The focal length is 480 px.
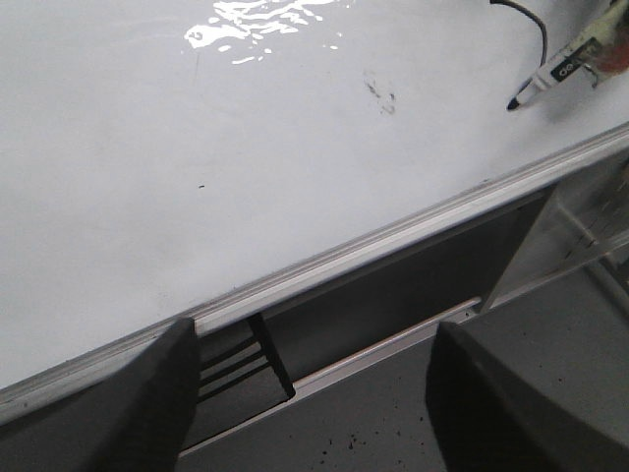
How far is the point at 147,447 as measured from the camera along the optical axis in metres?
0.08

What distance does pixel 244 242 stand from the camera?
0.934ft

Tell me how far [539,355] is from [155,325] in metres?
1.03

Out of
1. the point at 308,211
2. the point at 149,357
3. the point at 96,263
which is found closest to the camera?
the point at 149,357

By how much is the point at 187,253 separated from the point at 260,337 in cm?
18.7

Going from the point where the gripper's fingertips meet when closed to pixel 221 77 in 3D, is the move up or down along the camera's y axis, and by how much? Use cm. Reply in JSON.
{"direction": "up", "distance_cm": 10.4}

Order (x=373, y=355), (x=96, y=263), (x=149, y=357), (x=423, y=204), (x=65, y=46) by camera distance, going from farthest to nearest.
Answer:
(x=373, y=355) > (x=423, y=204) > (x=96, y=263) > (x=65, y=46) > (x=149, y=357)

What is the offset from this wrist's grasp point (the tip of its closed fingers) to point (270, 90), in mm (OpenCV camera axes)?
(-23, -100, 142)

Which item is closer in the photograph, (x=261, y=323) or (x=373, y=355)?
(x=261, y=323)

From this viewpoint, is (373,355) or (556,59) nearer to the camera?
(556,59)

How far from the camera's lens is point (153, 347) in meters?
0.09

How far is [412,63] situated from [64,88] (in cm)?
18.2

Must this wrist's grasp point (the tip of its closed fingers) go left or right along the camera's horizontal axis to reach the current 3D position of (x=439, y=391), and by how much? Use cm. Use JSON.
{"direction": "right", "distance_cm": 2.7}

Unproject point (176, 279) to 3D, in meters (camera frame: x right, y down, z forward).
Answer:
(-0.080, 0.036, 0.280)

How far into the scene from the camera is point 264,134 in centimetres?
26.5

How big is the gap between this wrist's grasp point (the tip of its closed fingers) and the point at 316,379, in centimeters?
57.0

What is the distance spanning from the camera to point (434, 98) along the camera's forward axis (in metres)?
0.29

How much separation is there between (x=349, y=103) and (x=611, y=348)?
1094 mm

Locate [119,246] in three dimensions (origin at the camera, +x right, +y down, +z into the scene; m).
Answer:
(-0.105, 0.016, 0.261)

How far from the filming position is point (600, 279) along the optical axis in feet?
3.87

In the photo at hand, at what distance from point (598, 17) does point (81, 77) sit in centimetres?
29.9

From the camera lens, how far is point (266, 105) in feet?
0.85

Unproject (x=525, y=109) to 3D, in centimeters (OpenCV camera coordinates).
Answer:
(13.4, -6.8, 31.0)

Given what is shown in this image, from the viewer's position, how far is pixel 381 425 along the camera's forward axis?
1028mm

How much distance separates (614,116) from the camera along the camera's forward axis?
0.33 m

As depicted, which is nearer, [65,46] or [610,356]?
[65,46]

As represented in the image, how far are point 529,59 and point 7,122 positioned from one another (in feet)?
0.94
